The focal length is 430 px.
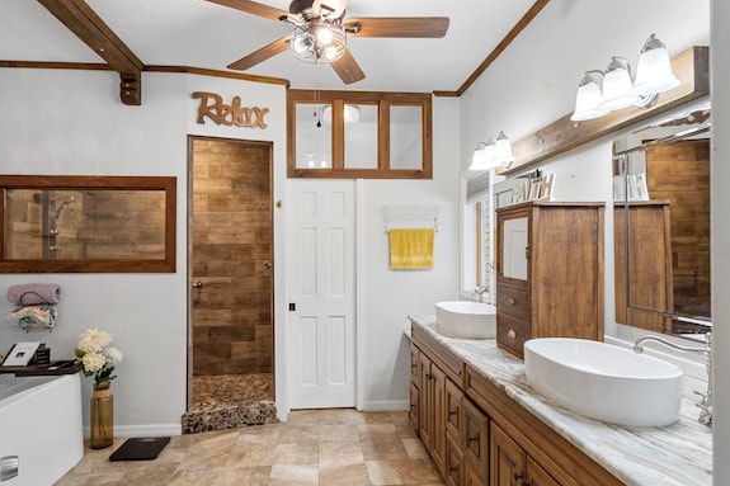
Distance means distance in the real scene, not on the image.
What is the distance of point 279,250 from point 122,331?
1.33 metres

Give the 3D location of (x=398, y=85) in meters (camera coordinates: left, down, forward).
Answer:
(-0.28, -1.33, 3.68)

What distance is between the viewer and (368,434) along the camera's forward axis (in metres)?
3.26

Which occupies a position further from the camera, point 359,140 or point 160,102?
point 359,140

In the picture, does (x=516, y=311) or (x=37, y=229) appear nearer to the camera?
(x=516, y=311)

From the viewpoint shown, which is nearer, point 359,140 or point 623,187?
point 623,187

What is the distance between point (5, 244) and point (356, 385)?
2.94 meters

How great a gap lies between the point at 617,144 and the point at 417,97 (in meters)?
2.28

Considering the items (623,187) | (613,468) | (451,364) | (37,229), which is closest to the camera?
(613,468)

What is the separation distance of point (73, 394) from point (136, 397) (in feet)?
1.56

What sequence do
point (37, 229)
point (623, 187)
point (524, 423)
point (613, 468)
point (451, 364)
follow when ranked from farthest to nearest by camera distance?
1. point (37, 229)
2. point (451, 364)
3. point (623, 187)
4. point (524, 423)
5. point (613, 468)

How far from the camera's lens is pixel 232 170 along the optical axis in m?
4.58

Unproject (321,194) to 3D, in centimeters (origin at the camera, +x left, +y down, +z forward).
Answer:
(38, -42, 376)

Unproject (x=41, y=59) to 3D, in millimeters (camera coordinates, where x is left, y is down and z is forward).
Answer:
(2365, -1344, 3101)

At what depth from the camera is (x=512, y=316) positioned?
211cm

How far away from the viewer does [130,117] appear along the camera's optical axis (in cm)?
323

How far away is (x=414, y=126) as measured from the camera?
394 cm

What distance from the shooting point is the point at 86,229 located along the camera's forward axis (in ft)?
10.5

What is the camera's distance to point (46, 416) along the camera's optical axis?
2.51m

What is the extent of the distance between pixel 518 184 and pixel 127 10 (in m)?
2.54

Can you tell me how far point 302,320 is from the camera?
375cm

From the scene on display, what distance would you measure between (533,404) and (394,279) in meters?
2.43

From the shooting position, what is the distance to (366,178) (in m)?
3.79
